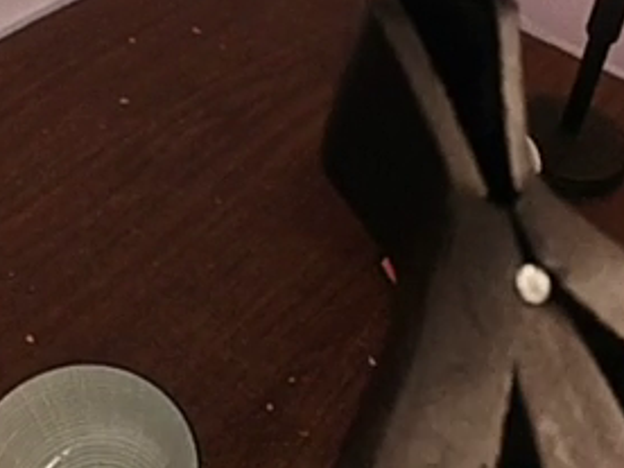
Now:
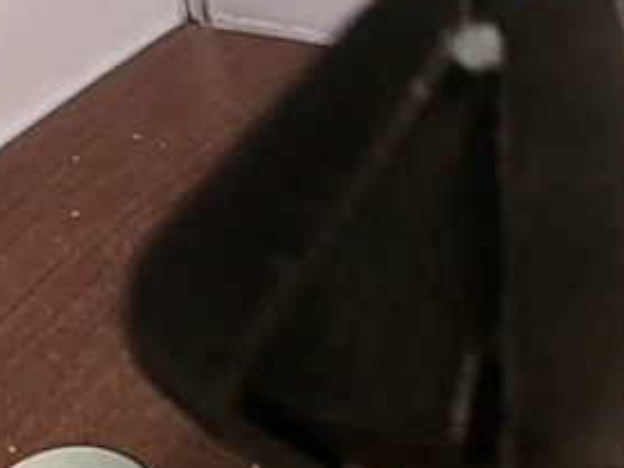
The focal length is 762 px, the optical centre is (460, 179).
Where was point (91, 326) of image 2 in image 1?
[125, 226]
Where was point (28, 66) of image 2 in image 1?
out of view
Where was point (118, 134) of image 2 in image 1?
[178, 25]
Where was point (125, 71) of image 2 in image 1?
out of view
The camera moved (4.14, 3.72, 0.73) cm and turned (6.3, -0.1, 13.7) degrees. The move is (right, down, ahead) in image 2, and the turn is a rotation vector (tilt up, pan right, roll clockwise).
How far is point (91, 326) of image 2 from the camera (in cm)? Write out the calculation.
Match in image 1: (125, 226)
Lens distortion: too large to triangulate
Depth ≈ 45.4 cm
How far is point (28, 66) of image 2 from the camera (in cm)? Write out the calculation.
Match in image 1: out of view, so can't triangulate
Depth ≈ 68.2 cm
